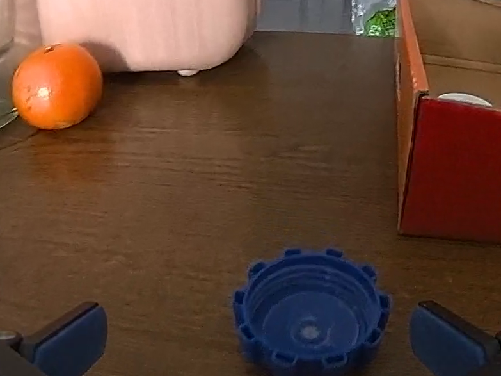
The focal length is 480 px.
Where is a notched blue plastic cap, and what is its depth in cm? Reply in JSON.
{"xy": [312, 316], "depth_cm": 16.2}
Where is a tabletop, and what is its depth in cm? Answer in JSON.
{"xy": [199, 178], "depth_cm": 25.0}
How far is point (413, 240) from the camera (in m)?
0.21
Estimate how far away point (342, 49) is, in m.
0.40
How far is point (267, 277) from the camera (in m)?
0.17
